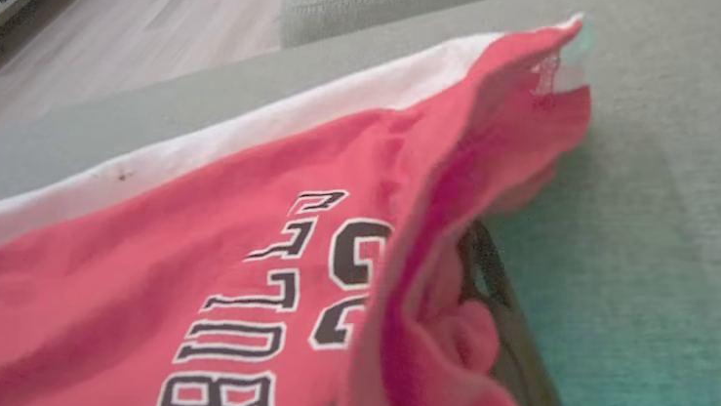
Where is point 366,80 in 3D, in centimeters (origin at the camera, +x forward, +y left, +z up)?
(16.0, -0.2, 4.0)

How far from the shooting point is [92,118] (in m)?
0.327

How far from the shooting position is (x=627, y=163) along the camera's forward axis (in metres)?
0.131

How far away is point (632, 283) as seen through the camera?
0.108 m

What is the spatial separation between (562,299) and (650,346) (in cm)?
2.3

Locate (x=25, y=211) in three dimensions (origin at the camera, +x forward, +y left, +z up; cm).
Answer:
(19.9, 12.4, -0.3)

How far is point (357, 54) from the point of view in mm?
248

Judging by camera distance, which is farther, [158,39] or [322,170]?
[158,39]

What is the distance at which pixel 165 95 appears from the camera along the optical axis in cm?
30.9

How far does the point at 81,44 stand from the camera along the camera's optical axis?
1848 millimetres

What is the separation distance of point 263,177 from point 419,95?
0.181ft

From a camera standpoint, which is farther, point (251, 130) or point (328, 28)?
point (328, 28)

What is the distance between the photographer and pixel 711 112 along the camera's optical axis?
130mm

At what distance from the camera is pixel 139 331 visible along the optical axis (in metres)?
0.134

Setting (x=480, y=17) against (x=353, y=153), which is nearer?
(x=353, y=153)

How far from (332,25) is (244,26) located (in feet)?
3.409

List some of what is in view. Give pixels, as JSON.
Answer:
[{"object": "red mesh shorts", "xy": [61, 315]}]

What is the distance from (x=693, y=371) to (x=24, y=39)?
2666mm
